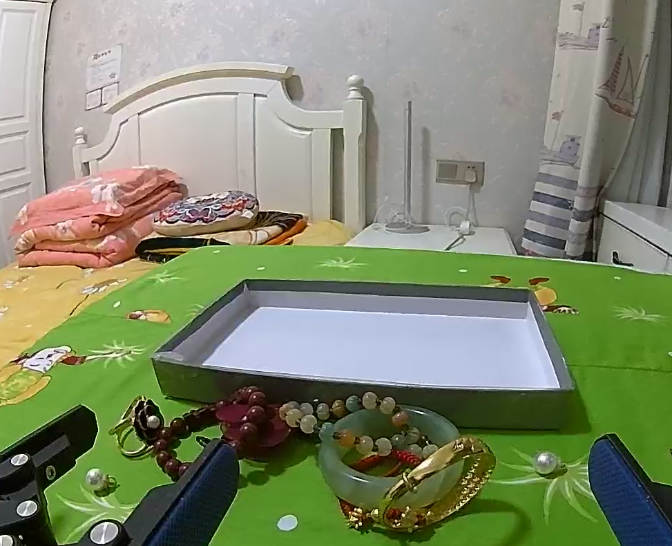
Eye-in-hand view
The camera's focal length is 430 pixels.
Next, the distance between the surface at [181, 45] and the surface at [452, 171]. 1.33 metres
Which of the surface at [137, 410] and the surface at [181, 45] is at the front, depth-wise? The surface at [137, 410]
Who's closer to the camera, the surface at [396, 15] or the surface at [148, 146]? The surface at [396, 15]
